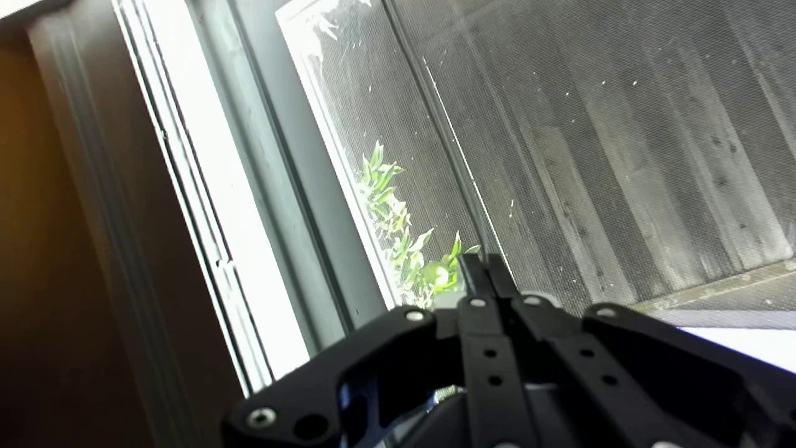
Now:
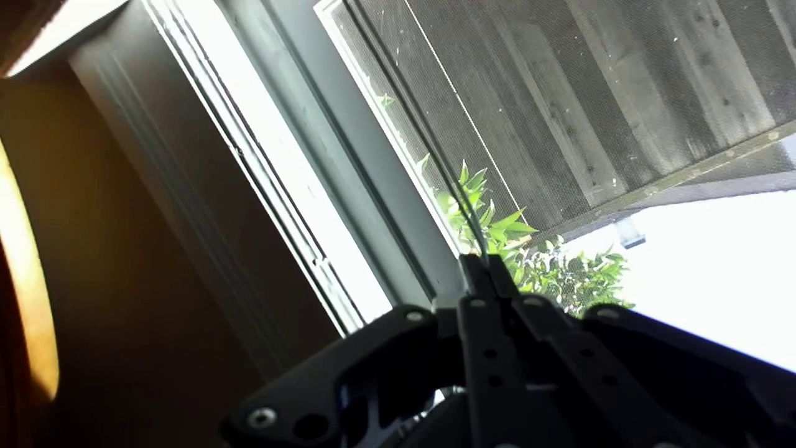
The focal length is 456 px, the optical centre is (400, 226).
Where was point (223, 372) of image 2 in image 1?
[101, 383]
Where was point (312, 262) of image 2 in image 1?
[215, 263]
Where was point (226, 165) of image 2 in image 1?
[148, 147]
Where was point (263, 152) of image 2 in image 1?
[189, 138]
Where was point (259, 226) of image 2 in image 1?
[167, 215]
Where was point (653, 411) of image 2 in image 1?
on the gripper
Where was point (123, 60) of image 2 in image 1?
[78, 35]
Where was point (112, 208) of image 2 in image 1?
[33, 183]
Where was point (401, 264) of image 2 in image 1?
[320, 287]
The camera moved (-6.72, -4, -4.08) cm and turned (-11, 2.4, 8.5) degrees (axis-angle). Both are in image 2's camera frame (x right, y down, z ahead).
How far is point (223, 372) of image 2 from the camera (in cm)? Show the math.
Match in image 1: (101, 383)
Lens distortion: small
Without the rotation = (101, 383) rotated by (11, -2.4, -8.5) degrees = (110, 335)
Shift in x = 110 − 223 = -113 px
Pixels from centre = 110 − 400 = -290 px
Depth = (focal length × move right − pixels from centre × move ahead) ÷ shift = (456 × (-6.72) − (-290) × (-4.08)) ÷ (-113) = (-3064.32 − 1183.2) ÷ (-113) = -4247.52 ÷ (-113) = 37.6 cm
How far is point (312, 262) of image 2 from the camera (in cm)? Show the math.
Match in image 1: (215, 263)
Lens distortion: small
Without the rotation = (215, 263) rotated by (11, -2.4, -8.5) degrees = (194, 204)
Shift in x = 194 − 312 = -118 px
Pixels from centre = 194 − 400 = -206 px
Depth = (focal length × move right − pixels from centre × move ahead) ÷ shift = (456 × (-6.72) − (-206) × (-4.08)) ÷ (-118) = (-3064.32 − 840.48) ÷ (-118) = -3904.8 ÷ (-118) = 33.1 cm
